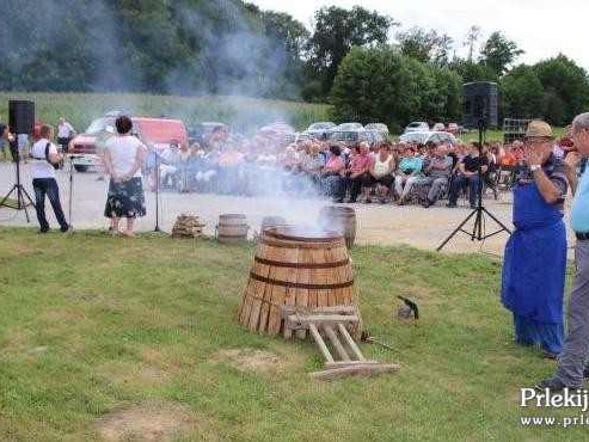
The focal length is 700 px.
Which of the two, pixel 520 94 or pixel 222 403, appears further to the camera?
pixel 520 94

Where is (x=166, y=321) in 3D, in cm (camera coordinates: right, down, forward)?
(-108, 85, 592)

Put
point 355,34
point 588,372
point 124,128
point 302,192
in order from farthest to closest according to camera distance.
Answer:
1. point 355,34
2. point 302,192
3. point 124,128
4. point 588,372

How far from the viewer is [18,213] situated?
12085mm

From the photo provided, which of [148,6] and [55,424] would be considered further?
[148,6]

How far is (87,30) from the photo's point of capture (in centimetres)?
1274

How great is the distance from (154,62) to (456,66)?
66064 mm

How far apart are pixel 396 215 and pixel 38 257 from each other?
703 centimetres

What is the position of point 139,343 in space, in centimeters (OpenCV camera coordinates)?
(-119, 94, 536)

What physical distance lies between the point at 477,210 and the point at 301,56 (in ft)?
19.6

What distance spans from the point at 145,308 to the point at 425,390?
280cm

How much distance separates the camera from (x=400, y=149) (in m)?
16.5

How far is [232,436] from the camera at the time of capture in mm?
3865

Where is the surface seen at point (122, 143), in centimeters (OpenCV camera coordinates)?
(-224, -100, 914)

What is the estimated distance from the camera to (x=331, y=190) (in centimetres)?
1563

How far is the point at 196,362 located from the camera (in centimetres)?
502

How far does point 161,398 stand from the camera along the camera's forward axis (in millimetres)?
4345

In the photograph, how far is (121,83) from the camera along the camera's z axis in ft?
47.3

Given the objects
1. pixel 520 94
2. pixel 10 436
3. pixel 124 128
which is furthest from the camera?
pixel 520 94

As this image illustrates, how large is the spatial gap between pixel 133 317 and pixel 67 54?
9.45 m

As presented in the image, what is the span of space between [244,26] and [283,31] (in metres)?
1.45

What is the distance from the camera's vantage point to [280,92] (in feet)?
45.6

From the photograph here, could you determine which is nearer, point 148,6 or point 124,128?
point 124,128
